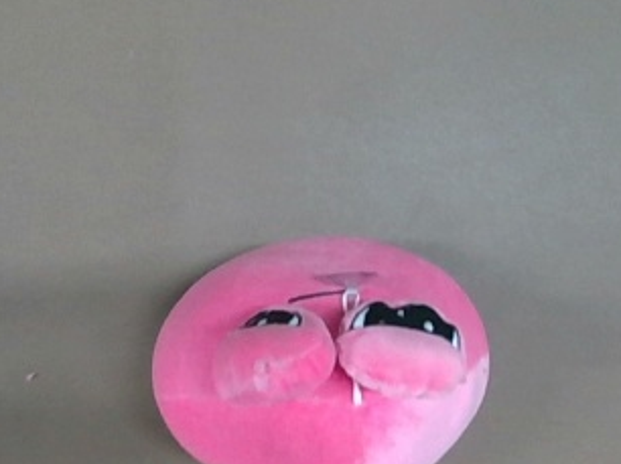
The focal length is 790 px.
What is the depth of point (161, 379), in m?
0.425
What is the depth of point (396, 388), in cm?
32.6
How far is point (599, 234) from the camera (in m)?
0.497
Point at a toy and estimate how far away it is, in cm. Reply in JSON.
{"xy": [319, 365], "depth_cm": 32.6}
